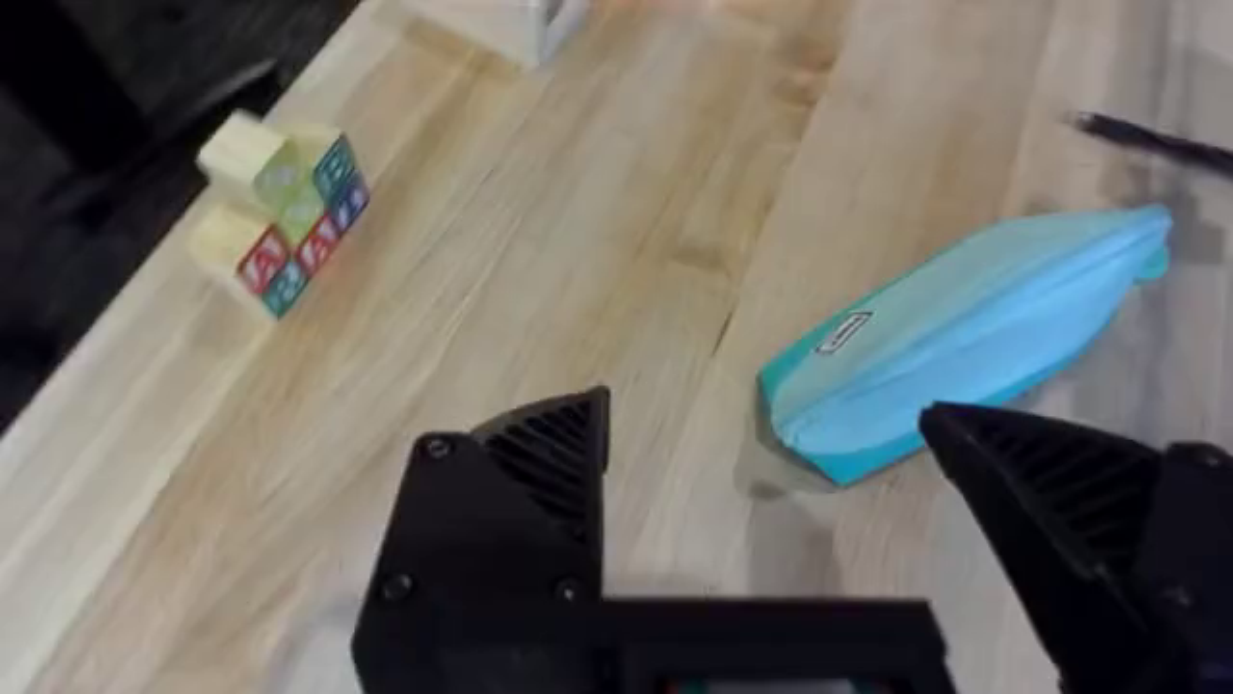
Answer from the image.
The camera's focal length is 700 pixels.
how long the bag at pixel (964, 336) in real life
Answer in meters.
0.222 meters
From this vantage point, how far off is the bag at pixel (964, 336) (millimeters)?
313 millimeters
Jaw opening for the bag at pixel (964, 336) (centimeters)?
8.5 centimeters
